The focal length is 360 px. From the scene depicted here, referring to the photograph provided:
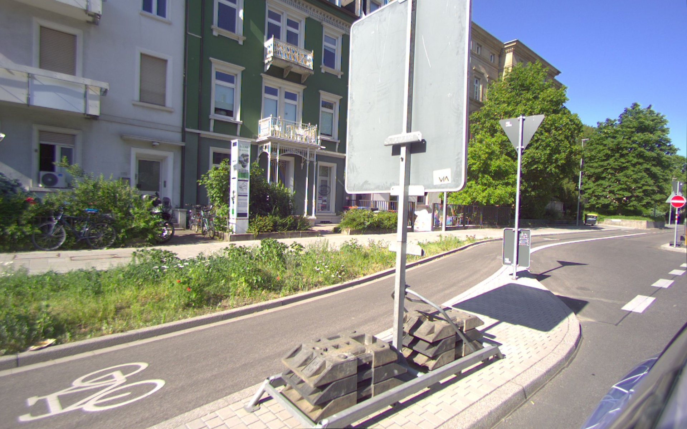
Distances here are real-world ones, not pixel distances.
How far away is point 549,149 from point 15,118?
28519mm

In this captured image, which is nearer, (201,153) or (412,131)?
(412,131)

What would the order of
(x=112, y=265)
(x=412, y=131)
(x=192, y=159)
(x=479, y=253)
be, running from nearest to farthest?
(x=412, y=131) < (x=112, y=265) < (x=479, y=253) < (x=192, y=159)

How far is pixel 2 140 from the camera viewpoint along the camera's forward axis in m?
12.0

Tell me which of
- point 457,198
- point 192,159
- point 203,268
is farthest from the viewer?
point 457,198

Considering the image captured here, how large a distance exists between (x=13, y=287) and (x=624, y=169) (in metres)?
58.4

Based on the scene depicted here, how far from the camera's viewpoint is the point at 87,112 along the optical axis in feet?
41.0

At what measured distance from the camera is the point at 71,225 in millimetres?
9212

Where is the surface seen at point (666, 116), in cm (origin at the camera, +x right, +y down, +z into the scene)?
(4038, -1117, 4382)

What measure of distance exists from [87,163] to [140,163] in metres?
2.03

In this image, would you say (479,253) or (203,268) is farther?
(479,253)

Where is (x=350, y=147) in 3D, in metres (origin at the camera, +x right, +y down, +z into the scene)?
(0.11, -0.59, 3.44)

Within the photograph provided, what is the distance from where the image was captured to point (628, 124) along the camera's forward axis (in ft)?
146

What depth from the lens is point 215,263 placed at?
6655 mm

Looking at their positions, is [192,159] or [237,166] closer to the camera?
[237,166]

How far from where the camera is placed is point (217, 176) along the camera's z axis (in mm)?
13080

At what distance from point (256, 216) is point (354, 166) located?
10486 mm

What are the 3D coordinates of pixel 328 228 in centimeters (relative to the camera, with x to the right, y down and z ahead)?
(-52, 88, 1776)

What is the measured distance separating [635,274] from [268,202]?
38.3 ft

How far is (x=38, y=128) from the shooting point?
12.6 metres

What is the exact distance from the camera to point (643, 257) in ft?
41.9

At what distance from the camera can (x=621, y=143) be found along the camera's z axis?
46303mm

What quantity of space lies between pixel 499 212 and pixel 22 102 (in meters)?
28.6
